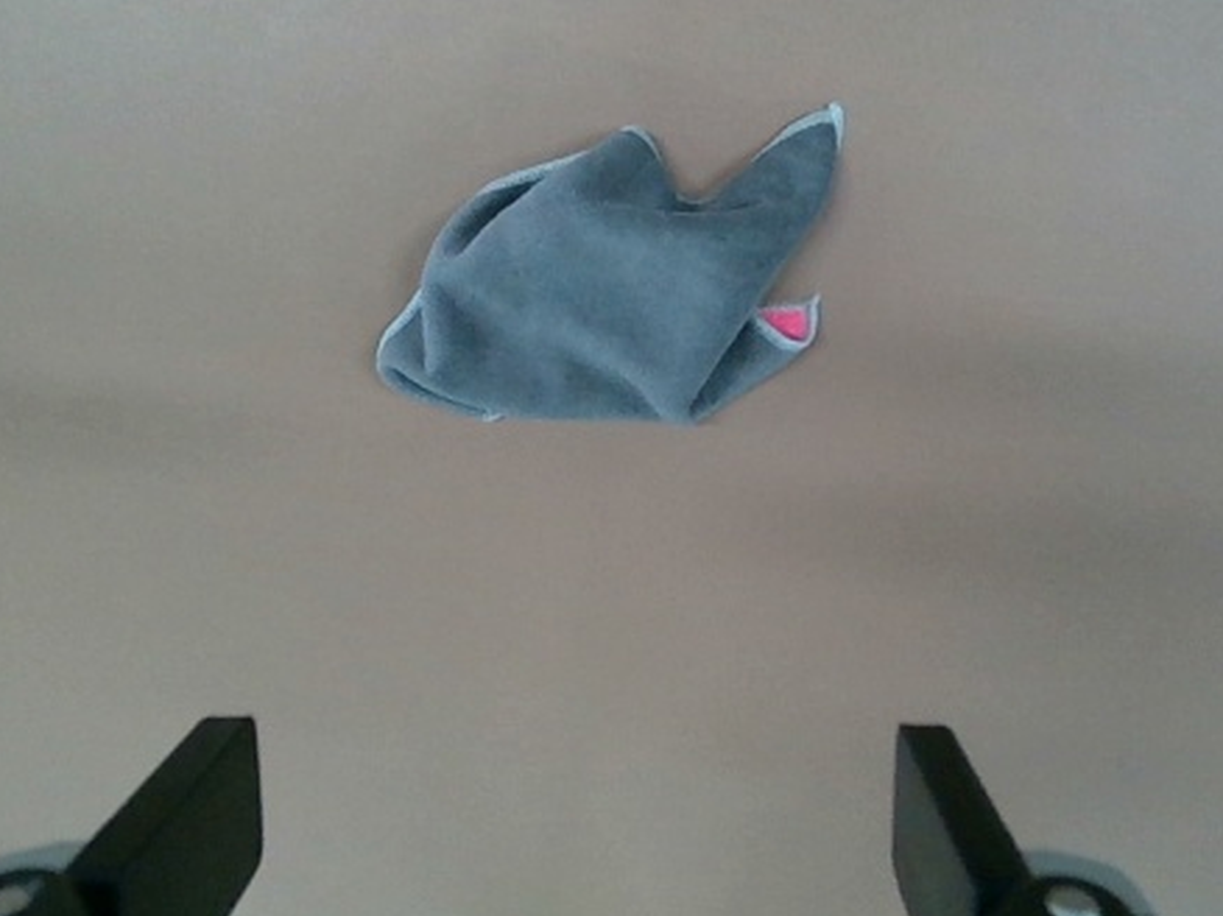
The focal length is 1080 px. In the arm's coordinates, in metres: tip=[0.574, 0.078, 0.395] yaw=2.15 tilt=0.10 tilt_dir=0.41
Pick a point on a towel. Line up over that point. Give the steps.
Towel: at (587, 291)
Going straight down, the gripper lands at: (643, 307)
Offset right in the picture ≈ -0.028 m
Offset up in the picture ≈ 0.009 m
Picture right, in the arm's axes = (cos(yaw), sin(yaw)) = (cos(2.15), sin(2.15)) = (-0.547, 0.837)
Picture up, in the arm's axes = (-sin(yaw), cos(yaw)) = (-0.837, -0.547)
Move = offset right × picture right + offset up × picture up = -0.028 × (-0.547, 0.837) + 0.009 × (-0.837, -0.547) = (0.008, -0.028) m
New position = tip + move = (0.574, 0.078) + (0.008, -0.028) = (0.582, 0.050) m
Length of the move = √(0.008² + (-0.028)²) = 0.029 m
Lined up before moving (within 0.02 m)? 0.029 ≥ 0.02, so no
